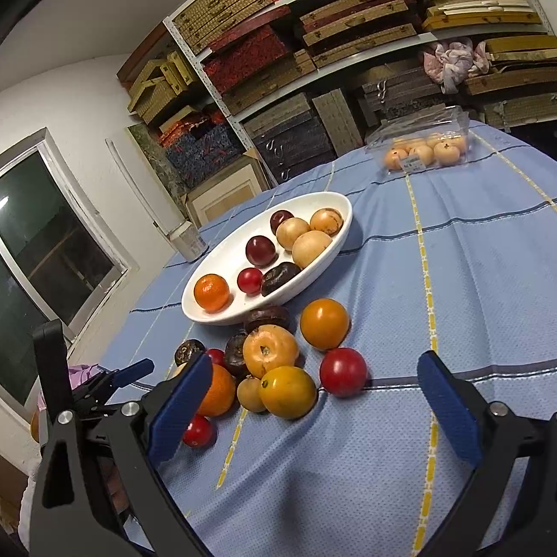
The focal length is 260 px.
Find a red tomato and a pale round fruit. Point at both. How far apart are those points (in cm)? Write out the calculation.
Red tomato: at (343, 372), depth ≈ 15.4 cm
Pale round fruit: at (248, 389), depth ≈ 18.1 cm
Offset in the image plane ≈ 7.2 cm
Depth offset = 18.1 − 15.4 = 2.7 cm
Straight-line distance = √(offset in the image plane² + depth offset²) = √(7.2² + 2.7²) = 7.7 cm
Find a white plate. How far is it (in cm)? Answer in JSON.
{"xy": [226, 260], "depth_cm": 41.2}
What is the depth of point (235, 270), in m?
0.392
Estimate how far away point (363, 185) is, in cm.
41.5
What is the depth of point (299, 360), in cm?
21.1
